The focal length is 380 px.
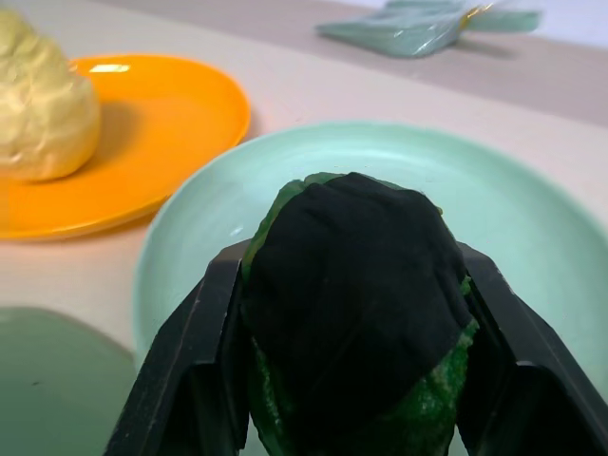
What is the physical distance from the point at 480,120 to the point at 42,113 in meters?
0.270

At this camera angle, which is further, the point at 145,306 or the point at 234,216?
the point at 234,216

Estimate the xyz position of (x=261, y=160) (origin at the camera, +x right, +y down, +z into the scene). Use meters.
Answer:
(-0.021, -0.037, 0.208)

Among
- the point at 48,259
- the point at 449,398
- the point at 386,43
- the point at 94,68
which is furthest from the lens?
the point at 386,43

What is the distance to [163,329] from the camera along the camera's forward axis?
63 millimetres

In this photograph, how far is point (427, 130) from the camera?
0.213m

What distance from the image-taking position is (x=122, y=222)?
18.1 cm

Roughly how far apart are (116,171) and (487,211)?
0.203m

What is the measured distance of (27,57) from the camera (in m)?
0.175

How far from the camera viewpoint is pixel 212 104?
0.262 meters

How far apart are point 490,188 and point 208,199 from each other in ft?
0.467

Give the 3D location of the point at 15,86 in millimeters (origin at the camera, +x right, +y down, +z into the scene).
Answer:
(-132, -65, 173)

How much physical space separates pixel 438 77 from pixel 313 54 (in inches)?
4.61

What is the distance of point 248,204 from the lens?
19.1 cm

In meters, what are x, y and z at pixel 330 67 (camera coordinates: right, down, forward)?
(0.027, -0.143, 0.336)

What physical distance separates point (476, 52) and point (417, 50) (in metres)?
0.058

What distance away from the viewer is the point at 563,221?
0.540ft

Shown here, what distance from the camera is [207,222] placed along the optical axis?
0.583ft

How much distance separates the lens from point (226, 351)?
0.197ft

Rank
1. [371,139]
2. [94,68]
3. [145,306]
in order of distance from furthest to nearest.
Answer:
1. [94,68]
2. [371,139]
3. [145,306]

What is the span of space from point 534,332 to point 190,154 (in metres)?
0.202

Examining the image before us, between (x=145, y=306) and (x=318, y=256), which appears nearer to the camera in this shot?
(x=318, y=256)

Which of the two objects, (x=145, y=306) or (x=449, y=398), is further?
(x=145, y=306)
